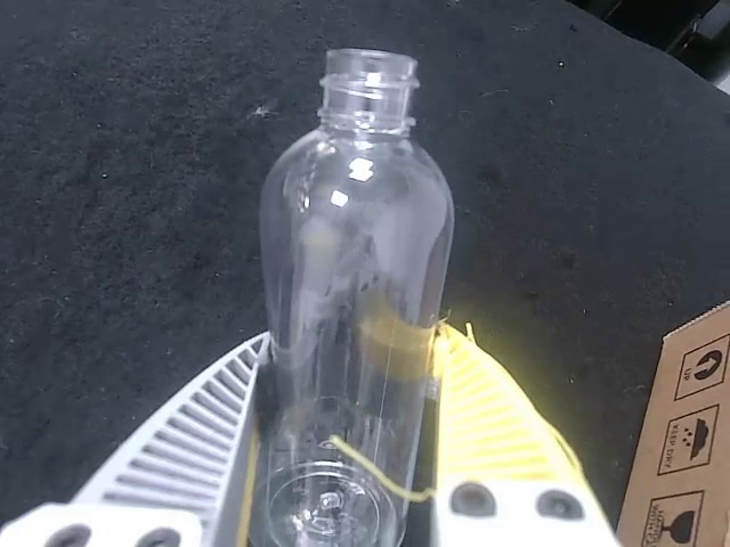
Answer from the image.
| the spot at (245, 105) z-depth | 25.2 centimetres |
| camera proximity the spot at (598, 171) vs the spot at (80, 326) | the spot at (80, 326) |
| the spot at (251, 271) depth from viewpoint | 20.5 centimetres |
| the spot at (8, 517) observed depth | 14.6 centimetres |
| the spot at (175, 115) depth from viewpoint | 23.9 centimetres |
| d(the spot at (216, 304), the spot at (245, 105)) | 11.0 centimetres |
